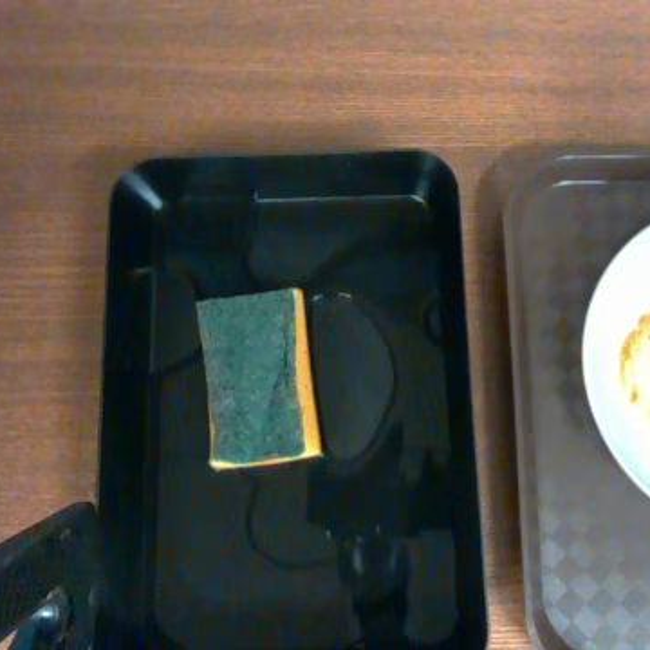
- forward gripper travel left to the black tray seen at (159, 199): 27.1 centimeters
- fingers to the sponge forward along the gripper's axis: 19.2 centimeters
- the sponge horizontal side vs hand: Left
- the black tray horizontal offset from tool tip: Left by 13.9 centimeters
